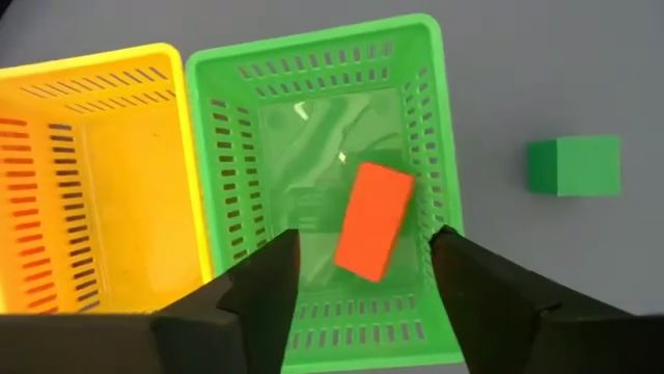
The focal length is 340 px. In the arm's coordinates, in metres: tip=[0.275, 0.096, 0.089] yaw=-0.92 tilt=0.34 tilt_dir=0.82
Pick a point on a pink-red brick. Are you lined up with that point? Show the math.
Pink-red brick: at (375, 219)
Where the gripper would land: (361, 222)
Gap right in the image ≈ 0.008 m
Gap up in the image ≈ 0.002 m
Image right, in the arm's axes = (cos(yaw), sin(yaw)) = (cos(-0.92), sin(-0.92)) = (0.606, -0.796)
Image up, in the arm's axes = (-sin(yaw), cos(yaw)) = (0.796, 0.606)
Move = gap right · image right + gap up · image up = 0.008 · (0.606, -0.796) + 0.002 · (0.796, 0.606) = (0.006, -0.005) m
Target = tip + move = (0.275, 0.096) + (0.006, -0.005) = (0.281, 0.091) m
Distance to move = √(0.006² + (-0.005)²) = 0.008 m
Lined up (within 0.02 m)? 0.008 < 0.02, so yes
